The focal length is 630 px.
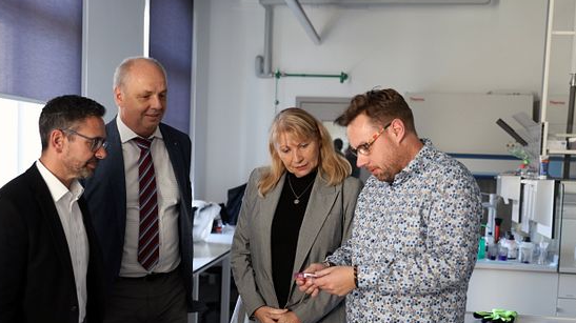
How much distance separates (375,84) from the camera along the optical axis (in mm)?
6869

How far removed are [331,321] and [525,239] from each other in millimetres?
2845

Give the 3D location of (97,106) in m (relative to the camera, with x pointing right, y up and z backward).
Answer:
(-0.56, 0.16, -1.83)

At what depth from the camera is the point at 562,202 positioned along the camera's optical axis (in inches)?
160

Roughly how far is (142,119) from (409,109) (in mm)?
981

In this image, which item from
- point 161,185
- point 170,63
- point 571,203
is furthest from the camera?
point 170,63

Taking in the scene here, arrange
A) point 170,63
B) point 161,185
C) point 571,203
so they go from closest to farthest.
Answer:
point 161,185
point 571,203
point 170,63

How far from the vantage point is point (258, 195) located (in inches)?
91.7

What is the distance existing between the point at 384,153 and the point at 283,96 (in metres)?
5.26

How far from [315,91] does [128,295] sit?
4.97 metres

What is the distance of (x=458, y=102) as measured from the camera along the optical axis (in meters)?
6.35

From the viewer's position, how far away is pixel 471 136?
6.33 metres

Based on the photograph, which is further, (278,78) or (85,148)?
(278,78)

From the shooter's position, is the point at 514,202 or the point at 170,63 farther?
the point at 170,63

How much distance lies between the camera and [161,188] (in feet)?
7.76

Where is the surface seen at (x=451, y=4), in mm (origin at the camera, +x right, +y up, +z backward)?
(1690, 1626, -6697)

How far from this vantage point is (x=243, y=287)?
2261mm

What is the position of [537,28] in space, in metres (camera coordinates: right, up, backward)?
(2.56, 1.36, -6.66)

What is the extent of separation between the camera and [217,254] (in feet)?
14.1

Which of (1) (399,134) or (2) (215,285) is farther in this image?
(2) (215,285)

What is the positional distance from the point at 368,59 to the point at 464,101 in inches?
45.4

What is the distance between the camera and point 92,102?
183 cm

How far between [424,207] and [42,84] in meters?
2.76
